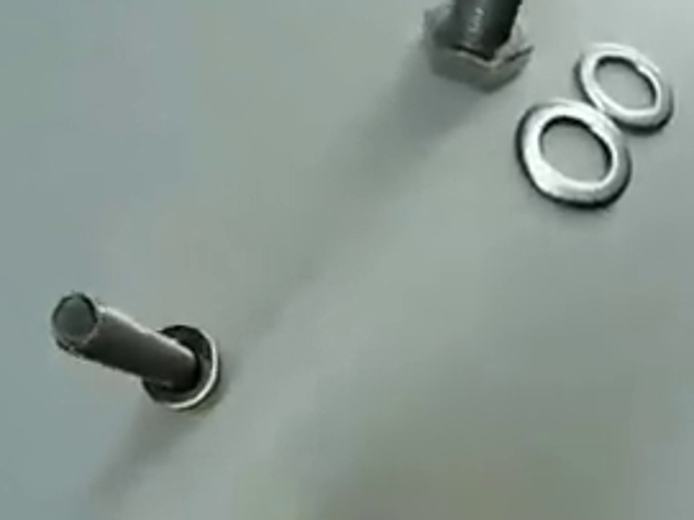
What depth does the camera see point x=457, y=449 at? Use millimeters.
It's 123 mm away.
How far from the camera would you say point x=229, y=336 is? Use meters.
I'd estimate 0.133 m.
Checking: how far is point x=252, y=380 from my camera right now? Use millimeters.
Point x=252, y=380 sits about 129 mm away.
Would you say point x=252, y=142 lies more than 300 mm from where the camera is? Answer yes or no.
No
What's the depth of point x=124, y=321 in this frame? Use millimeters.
Estimated at 83 mm.
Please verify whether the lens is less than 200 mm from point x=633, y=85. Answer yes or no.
Yes
